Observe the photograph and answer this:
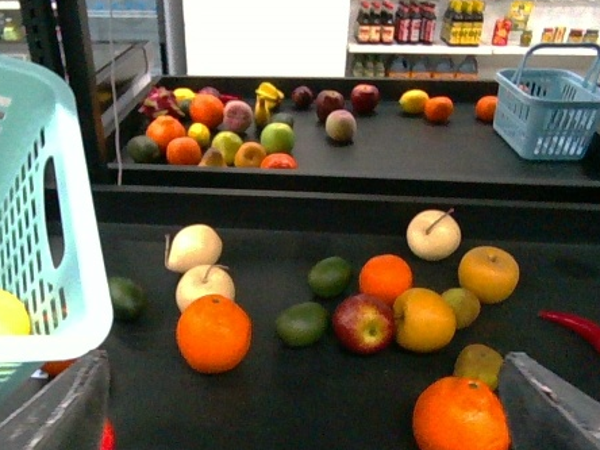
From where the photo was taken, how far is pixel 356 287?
33.86 inches

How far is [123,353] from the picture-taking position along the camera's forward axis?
0.70 meters

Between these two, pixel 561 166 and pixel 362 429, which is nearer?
pixel 362 429

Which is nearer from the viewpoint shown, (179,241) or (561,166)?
(179,241)

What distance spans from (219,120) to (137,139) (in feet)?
1.08

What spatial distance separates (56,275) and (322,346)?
0.42 metres

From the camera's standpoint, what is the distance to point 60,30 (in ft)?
2.96

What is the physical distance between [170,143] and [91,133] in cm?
26.5

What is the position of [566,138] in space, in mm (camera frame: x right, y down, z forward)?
(693, -224, 1470)

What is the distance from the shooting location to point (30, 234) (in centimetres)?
44.3

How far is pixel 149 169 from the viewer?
1.09 metres

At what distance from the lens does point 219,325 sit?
2.120 feet

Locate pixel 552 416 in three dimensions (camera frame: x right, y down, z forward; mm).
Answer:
(41, 31, 88)

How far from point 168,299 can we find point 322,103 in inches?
40.13

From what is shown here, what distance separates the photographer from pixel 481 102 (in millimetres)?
1768

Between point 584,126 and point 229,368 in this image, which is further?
point 584,126

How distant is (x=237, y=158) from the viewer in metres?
1.24

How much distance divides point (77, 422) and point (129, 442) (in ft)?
1.85

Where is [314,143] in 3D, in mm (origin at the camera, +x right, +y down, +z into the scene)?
(36, -222, 1509)

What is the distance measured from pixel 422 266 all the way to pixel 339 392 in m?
0.34

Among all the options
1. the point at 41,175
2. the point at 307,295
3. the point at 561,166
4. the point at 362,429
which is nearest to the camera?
the point at 41,175

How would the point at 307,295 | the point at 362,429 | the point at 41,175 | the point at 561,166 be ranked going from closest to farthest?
the point at 41,175
the point at 362,429
the point at 307,295
the point at 561,166

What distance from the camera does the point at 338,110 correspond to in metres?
1.67
